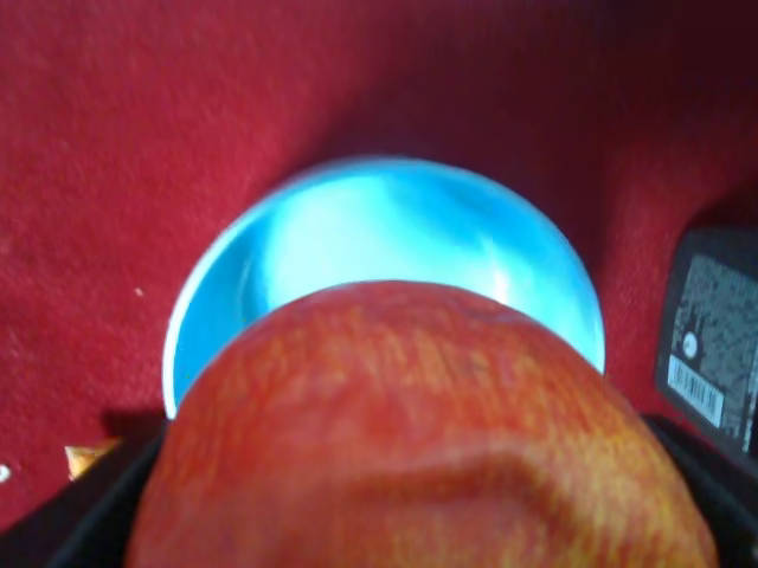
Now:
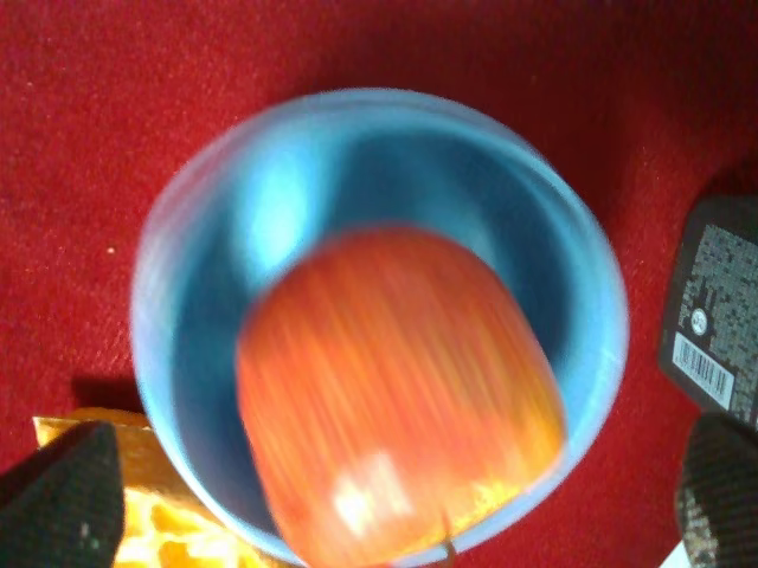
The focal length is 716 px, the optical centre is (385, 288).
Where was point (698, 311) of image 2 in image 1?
[689, 335]
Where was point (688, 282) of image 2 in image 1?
[679, 308]
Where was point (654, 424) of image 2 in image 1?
hidden
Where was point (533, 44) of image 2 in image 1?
[523, 93]
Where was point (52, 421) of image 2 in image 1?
[84, 452]
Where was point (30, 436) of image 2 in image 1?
[62, 464]
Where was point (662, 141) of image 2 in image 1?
[648, 177]
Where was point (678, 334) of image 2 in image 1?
[672, 357]
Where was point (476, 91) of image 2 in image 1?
[472, 137]
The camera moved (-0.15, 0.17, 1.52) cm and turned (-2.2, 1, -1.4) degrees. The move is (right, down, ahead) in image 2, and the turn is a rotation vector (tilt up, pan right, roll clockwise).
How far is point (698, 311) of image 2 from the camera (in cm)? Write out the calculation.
Match in image 1: (689, 335)
Lens distortion: small
Corrected for the turn = (689, 335) rotated by (2.2, -1, 1.4) degrees = (673, 314)
Disparity in x = 673 - 698 = -25 px
Pixels from centre = 673 - 385 = 288 px
Depth = (focal length * move right - pixels from centre * move ahead) / disparity = (716 * (-0.15) - 288 * 1.52) / (-25) = (-107.4 - 437.76) / (-25) = -545.16 / (-25) = 21.8 cm
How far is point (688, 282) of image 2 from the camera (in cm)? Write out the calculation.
Match in image 1: (679, 308)
Lens distortion: small
Corrected for the turn = (679, 308) rotated by (2.2, -1, 1.4) degrees = (664, 287)
Disparity in x = 664 - 688 = -24 px
Pixels from centre = 664 - 385 = 279 px
Depth = (focal length * move right - pixels from centre * move ahead) / disparity = (716 * (-0.15) - 279 * 1.52) / (-24) = (-107.4 - 424.08) / (-24) = -531.48 / (-24) = 22.1 cm
